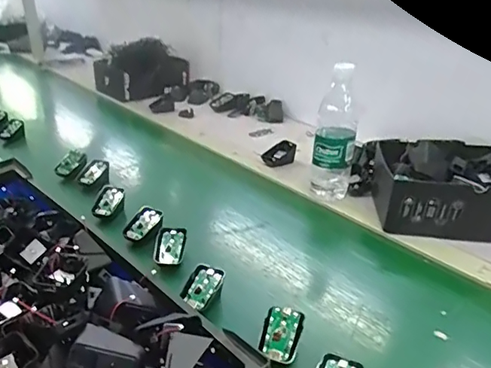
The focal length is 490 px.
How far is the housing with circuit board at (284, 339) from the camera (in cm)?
55.7
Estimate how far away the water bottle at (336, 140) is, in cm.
83.7
